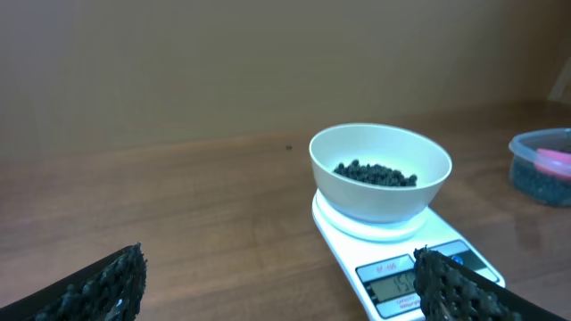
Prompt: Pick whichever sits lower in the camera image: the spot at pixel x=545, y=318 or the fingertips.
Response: the spot at pixel x=545, y=318

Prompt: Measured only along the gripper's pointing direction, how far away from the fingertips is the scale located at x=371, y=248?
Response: 17.3 cm

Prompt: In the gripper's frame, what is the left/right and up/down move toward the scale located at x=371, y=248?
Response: right 9.5 cm; down 15.4 cm

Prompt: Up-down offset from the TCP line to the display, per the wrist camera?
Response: down 16.3 cm

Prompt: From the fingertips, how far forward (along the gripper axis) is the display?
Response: 12.9 cm

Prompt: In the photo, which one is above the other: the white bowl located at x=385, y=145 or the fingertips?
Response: the white bowl located at x=385, y=145

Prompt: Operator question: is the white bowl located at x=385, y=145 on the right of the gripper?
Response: yes

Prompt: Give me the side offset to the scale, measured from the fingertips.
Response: right 9.5 cm

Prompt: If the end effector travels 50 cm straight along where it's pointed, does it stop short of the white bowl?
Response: no

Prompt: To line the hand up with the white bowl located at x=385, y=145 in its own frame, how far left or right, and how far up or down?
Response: right 14.4 cm; down 9.2 cm

